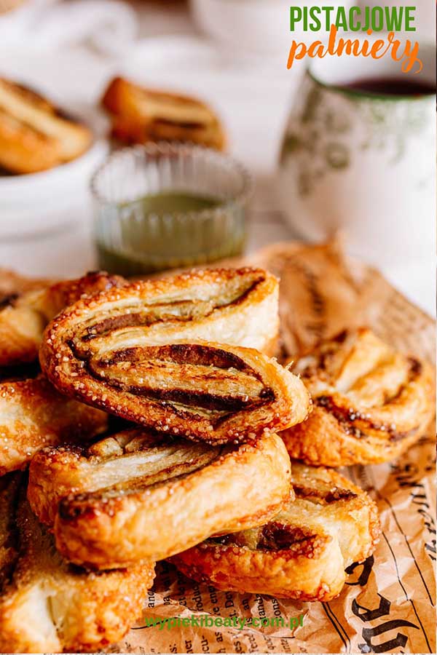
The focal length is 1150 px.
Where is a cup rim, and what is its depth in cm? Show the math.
Location: (177, 148)
Edges: (97, 169), (253, 180)
Size in the image = sqrt((253 - 97)^2 + (180 - 169)^2) = 156 px
Actual size: about 6.7 cm
Distance from the camera = focal length * actual size / size in the image = 1150 * 6.7 / 156 = 49.4 cm
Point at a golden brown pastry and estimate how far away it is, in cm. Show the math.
Location: (173, 356)
Edges: (44, 338), (302, 384)
Size in the image = sqrt((302 - 44)^2 + (384 - 338)^2) = 262 px
Actual size: about 7.2 cm
Distance from the camera = focal length * actual size / size in the image = 1150 * 7.2 / 262 = 31.6 cm
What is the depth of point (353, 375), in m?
0.373
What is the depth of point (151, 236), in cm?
45.8
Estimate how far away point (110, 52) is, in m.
0.650
